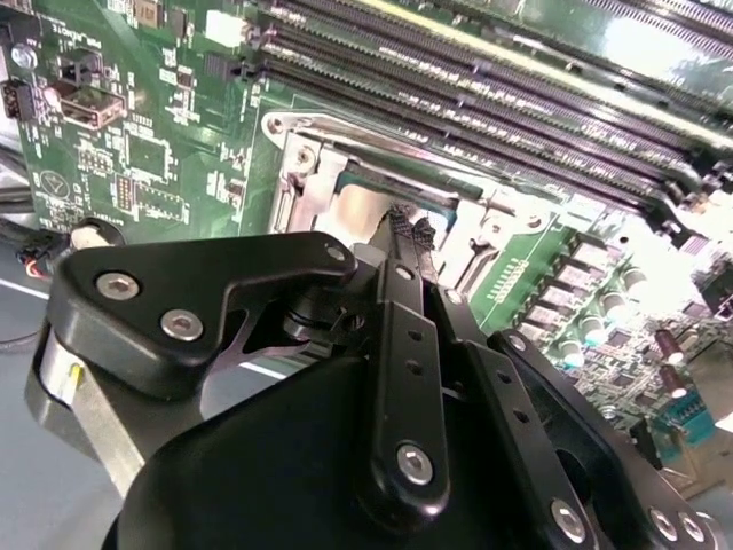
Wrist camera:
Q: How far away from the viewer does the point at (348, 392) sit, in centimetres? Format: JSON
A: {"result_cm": 7.9}
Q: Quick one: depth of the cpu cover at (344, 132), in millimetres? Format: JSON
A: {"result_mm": 147}
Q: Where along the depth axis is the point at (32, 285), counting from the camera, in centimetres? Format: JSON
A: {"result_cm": 21.6}
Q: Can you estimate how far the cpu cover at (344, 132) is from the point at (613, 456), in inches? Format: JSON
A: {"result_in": 4.5}
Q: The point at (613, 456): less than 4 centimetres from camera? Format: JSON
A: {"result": false}
